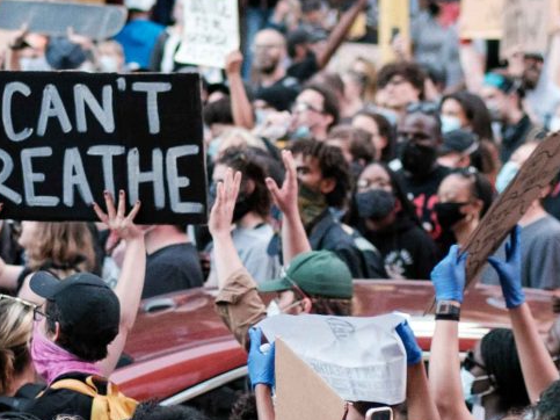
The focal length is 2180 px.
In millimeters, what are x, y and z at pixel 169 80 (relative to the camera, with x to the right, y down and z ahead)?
(-339, -399, 6717)

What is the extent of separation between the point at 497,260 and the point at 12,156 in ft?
5.07

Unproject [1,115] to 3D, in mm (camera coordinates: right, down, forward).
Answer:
(-876, -299, 6830)

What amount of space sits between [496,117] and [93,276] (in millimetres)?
7893

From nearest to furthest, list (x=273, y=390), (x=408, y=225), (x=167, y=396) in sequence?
1. (x=273, y=390)
2. (x=167, y=396)
3. (x=408, y=225)

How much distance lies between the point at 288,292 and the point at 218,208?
62 centimetres

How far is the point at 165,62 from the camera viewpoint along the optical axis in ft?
51.2

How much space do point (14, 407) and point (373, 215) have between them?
389cm

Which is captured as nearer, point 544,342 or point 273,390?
point 273,390

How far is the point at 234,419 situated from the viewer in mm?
6456

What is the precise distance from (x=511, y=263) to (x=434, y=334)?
0.67m

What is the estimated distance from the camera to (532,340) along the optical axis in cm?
667

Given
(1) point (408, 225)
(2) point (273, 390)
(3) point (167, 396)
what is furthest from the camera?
(1) point (408, 225)

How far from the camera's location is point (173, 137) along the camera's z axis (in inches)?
268

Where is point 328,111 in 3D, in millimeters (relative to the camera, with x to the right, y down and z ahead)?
(257, -522, 11686)

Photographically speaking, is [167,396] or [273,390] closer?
[273,390]

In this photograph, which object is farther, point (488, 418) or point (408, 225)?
point (408, 225)

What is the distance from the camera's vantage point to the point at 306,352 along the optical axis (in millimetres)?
5797

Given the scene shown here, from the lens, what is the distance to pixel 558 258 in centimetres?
986

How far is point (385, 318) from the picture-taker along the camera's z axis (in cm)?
585

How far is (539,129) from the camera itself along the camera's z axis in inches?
513

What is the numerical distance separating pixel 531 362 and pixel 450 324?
489 millimetres

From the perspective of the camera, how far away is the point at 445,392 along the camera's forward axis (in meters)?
6.26
